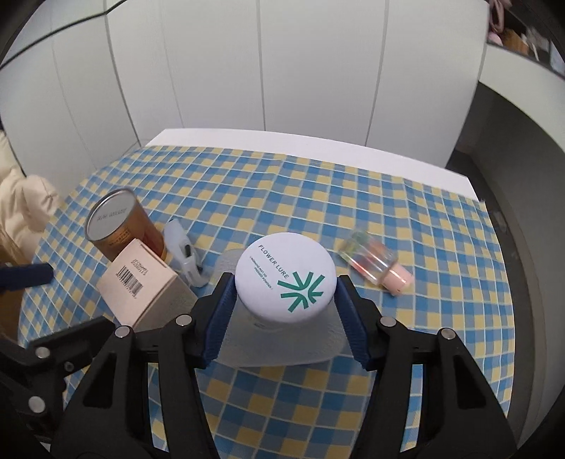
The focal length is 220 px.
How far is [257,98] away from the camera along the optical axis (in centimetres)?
83.0

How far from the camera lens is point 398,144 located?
0.84 m

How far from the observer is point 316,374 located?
11.6 centimetres

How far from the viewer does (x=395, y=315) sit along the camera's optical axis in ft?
0.45

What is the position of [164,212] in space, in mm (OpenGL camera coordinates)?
(-126, 11, -207)

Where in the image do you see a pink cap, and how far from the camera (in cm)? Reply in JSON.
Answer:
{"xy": [398, 279], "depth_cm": 13.7}

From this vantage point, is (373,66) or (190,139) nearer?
(190,139)

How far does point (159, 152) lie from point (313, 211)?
25.5 cm

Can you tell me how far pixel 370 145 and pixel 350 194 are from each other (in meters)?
0.81

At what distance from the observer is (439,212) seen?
202mm

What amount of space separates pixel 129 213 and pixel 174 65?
102.8cm

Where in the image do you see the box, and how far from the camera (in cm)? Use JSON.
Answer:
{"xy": [141, 290], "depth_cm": 10.7}

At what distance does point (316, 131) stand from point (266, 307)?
0.94 meters

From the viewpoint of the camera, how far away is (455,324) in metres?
0.12

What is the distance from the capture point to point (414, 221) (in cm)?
19.4

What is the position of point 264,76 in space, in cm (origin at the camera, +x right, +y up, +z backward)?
(-7.9, 60.0, -74.4)

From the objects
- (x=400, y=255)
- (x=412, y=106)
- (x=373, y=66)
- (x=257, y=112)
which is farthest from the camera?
(x=257, y=112)

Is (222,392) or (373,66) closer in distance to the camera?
(222,392)

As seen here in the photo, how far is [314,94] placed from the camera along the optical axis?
0.77 meters

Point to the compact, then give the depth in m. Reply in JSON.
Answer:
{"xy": [283, 273], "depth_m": 0.096}
